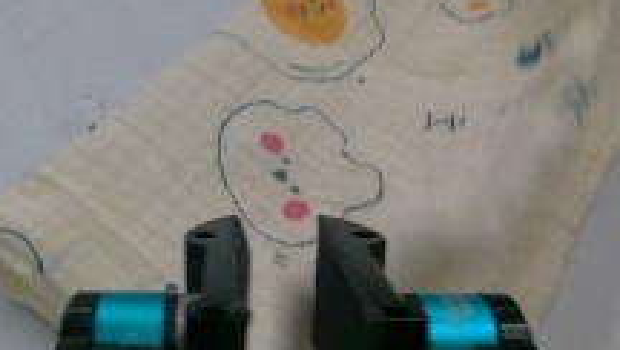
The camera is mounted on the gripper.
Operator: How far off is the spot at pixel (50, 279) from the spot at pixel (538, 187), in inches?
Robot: 5.7 in
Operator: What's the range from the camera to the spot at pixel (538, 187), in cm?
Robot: 20.0 cm
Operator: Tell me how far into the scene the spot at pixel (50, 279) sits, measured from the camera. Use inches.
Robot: 5.7 in
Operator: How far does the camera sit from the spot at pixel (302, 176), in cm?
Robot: 19.4 cm
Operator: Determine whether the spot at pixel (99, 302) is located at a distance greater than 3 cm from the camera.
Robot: yes
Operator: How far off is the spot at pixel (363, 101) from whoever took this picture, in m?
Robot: 0.224 m
